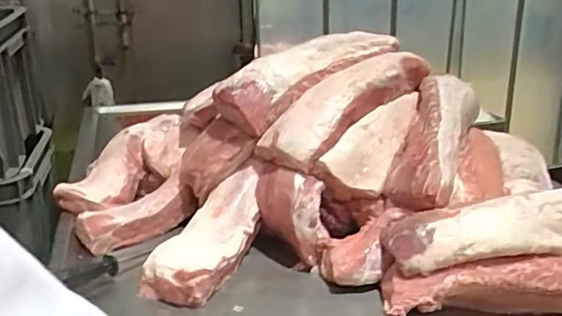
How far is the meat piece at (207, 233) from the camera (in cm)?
103.1
